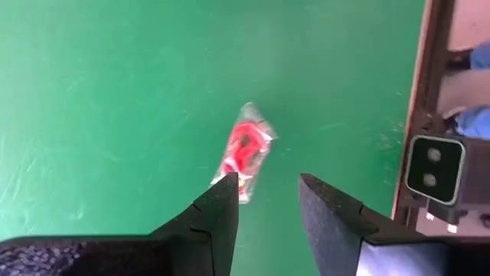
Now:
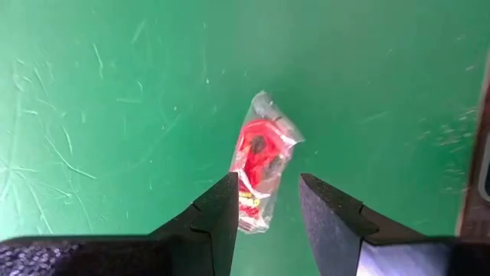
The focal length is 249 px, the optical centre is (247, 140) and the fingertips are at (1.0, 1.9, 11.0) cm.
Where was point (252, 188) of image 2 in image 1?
[239, 170]
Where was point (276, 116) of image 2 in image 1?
[259, 120]
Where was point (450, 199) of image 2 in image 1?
[387, 189]
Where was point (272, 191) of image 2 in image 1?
[254, 174]
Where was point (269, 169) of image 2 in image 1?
[252, 160]
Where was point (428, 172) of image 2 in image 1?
[371, 168]
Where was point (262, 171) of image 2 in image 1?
[247, 160]
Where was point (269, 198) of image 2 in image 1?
[251, 179]
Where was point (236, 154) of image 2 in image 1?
[228, 147]
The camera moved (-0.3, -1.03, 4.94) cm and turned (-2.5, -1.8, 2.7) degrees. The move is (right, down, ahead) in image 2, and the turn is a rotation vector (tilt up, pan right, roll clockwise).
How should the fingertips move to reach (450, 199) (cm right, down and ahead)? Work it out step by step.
In image 1: (387, 189)
Lens distortion: small
With the camera's turn undone = (387, 189) rotated by (2.5, 1.8, -2.7) degrees = (398, 172)
Shift in x = 398 - 450 = -52 px
Pixels from centre = 398 - 247 = 151 px
Depth = (focal length * move right - pixels from centre * move ahead) / shift = (249 * (-0.3) - 151 * 4.94) / (-52) = (-74.7 - 745.94) / (-52) = -820.64 / (-52) = 15.8 cm
Right of the camera ≈ 13.1 cm
Down from the camera ≈ 3.8 cm
From the fingertips = (right, down, depth) - fingertips = (13.1, 3.8, 15.8) - (1.0, 1.9, 11.0) = (12.1, 1.9, 4.8) cm
Between the fingers? no
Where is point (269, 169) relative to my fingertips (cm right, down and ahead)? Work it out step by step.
In image 1: (252, 160)
Lens distortion: small
With the camera's turn undone = (252, 160) rotated by (2.5, 1.8, -2.7) degrees = (260, 149)
Shift in y = 149 - 169 = -20 px
Pixels from centre = 149 - 140 = 9 px
Depth = (focal length * move down - pixels from centre * move ahead) / shift = (249 * (-1.03) - 9 * 4.94) / (-20) = (-256.47 - 44.46) / (-20) = -300.93 / (-20) = 15.0 cm
Right of the camera = (x - centre x) * depth / focal length = (269 - 247) * 15.0 / 249 = 1.3 cm
Down from the camera = (y - centre y) * depth / focal length = (169 - 140) * 15.0 / 249 = 1.7 cm
From the fingertips = (right, down, depth) - fingertips = (1.3, 1.7, 15.0) - (1.0, 1.9, 11.0) = (0.3, -0.2, 4.0) cm
Between the fingers? no
